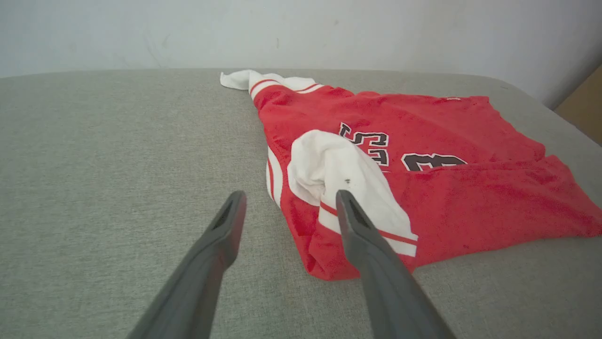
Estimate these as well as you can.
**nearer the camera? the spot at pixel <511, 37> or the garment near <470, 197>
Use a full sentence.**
Between the spot at pixel <511, 37> and the garment near <470, 197>, the lens is nearest to the garment near <470, 197>.

